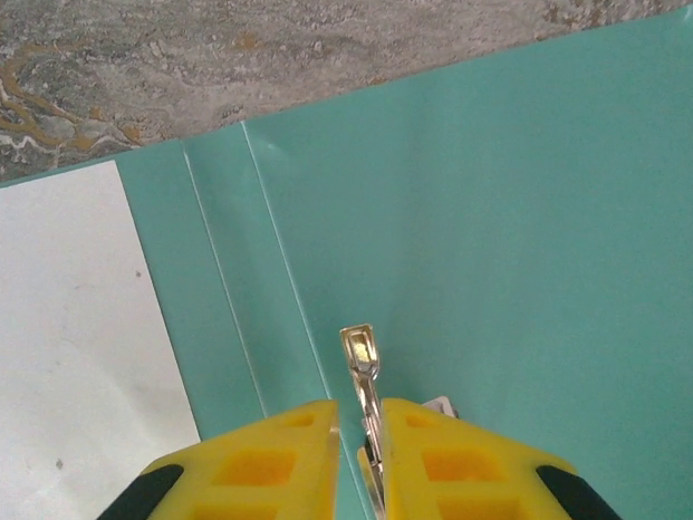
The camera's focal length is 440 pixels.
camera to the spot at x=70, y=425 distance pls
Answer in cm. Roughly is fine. Estimated at 13 cm.
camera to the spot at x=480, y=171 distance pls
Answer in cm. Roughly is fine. Estimated at 15 cm.
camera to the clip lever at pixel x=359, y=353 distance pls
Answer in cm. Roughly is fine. Estimated at 14 cm.
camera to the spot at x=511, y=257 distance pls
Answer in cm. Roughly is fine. Estimated at 15 cm.
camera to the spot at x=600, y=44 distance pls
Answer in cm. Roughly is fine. Estimated at 16 cm.
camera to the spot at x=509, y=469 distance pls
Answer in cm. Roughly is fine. Estimated at 6 cm.
